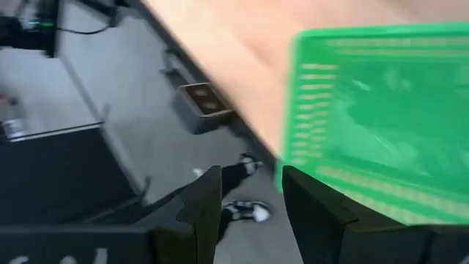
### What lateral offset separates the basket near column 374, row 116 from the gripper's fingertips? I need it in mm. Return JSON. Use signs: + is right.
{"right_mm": 97}

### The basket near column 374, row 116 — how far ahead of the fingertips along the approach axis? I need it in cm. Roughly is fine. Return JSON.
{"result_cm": 8}

